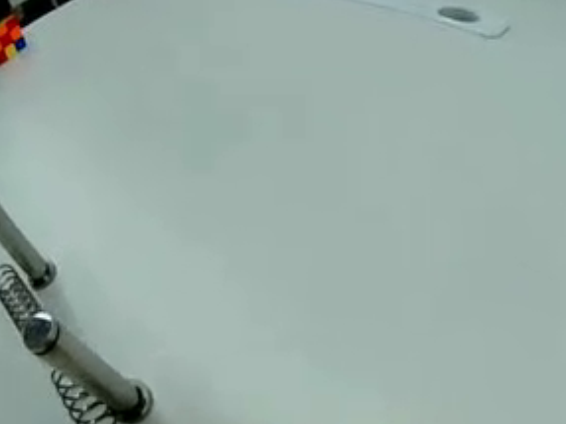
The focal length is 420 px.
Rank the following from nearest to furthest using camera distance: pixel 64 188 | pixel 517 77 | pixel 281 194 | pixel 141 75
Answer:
1. pixel 281 194
2. pixel 64 188
3. pixel 517 77
4. pixel 141 75

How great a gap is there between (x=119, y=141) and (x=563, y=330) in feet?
0.85

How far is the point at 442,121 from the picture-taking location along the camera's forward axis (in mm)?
220

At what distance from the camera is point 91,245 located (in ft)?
0.63

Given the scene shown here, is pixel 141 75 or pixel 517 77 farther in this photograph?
pixel 141 75

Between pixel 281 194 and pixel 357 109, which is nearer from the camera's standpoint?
pixel 281 194

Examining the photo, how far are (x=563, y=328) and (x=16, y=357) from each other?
0.754 feet

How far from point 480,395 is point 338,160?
129mm

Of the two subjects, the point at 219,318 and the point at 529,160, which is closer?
the point at 219,318

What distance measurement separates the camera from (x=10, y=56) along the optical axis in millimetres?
486

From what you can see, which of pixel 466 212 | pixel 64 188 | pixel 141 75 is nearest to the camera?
pixel 466 212

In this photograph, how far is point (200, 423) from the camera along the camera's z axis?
0.412ft

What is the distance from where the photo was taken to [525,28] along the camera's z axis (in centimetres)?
31.3

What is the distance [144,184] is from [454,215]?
156 millimetres

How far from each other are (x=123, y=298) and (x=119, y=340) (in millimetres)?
20

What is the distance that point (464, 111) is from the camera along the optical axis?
0.22 metres

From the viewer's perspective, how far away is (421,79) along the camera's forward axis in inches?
9.99

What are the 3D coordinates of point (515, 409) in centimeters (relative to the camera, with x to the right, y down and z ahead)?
(7.6, 6.4, 11.1)

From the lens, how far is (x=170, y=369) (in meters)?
0.14

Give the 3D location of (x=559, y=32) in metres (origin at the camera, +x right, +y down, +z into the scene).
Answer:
(0.257, -0.183, 0.310)

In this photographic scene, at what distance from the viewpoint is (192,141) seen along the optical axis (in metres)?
0.23

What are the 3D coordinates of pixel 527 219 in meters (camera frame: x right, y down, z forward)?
(0.109, 0.001, 0.164)
